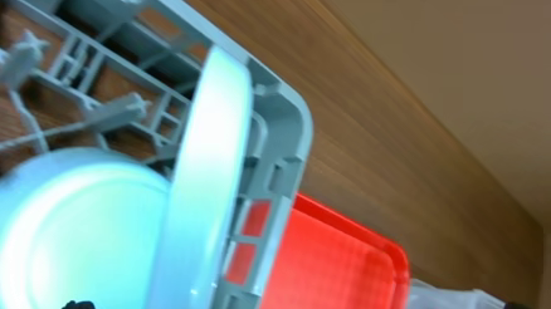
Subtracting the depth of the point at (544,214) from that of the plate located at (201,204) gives -68.4cm.
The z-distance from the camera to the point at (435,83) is 53.2cm.
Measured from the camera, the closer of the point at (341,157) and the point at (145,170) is the point at (145,170).
